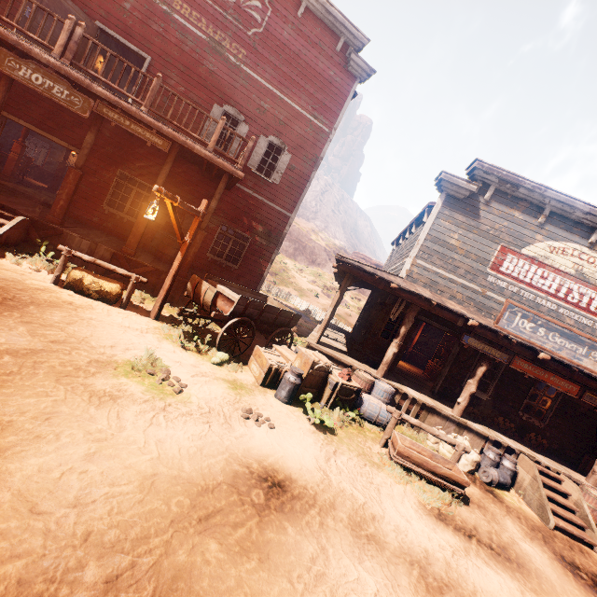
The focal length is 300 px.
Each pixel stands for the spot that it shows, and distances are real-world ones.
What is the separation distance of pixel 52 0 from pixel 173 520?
45.3ft

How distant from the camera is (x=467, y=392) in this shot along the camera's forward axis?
8766 mm

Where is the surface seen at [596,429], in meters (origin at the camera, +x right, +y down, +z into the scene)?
(9.93, 4.37, 9.95)

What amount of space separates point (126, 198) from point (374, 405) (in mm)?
21976

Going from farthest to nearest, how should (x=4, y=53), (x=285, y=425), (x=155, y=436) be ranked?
(x=4, y=53) → (x=285, y=425) → (x=155, y=436)

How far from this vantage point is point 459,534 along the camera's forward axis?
4949 mm

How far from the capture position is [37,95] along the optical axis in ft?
32.1

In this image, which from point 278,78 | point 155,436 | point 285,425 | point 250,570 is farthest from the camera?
point 278,78

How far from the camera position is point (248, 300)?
297 inches

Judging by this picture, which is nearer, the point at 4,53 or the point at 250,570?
the point at 250,570

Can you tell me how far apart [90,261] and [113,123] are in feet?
12.8

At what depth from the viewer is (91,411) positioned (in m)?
3.73

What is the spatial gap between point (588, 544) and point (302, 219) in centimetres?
6402

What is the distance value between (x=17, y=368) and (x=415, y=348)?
58.2 ft

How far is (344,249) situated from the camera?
210ft

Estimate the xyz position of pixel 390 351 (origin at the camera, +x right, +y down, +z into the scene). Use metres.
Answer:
(2.79, 1.60, 9.07)

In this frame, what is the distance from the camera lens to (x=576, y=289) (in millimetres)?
10031

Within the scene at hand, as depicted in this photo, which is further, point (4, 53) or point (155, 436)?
point (4, 53)

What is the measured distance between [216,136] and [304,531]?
9.67 m

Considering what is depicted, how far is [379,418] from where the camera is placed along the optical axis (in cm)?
765

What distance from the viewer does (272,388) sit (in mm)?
7137

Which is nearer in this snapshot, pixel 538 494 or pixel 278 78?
pixel 538 494

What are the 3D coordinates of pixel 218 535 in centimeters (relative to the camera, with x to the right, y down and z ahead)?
(-79, 235, 295)
